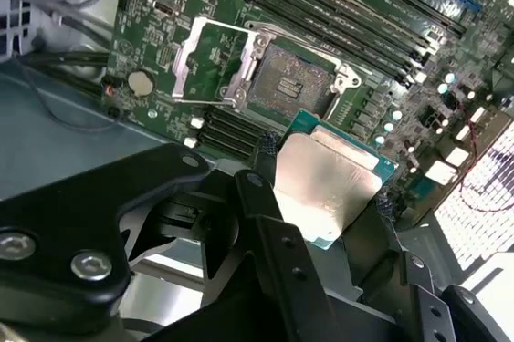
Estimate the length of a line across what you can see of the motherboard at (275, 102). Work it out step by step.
Actual size ≈ 33.3 cm
Endpoints: (104, 102), (496, 102)
Size in the image = 496 − 104 = 392 px
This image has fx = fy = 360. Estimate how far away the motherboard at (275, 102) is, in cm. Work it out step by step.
Distance from the camera = focal length × actual size ÷ size in the image = 360 × 33.3 ÷ 392 = 30.6 cm
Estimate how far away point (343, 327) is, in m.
0.081
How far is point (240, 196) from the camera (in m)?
0.099
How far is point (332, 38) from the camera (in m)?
0.278
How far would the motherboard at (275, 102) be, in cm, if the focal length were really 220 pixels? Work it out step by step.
Distance from the camera = focal length × actual size ÷ size in the image = 220 × 33.3 ÷ 392 = 18.7 cm
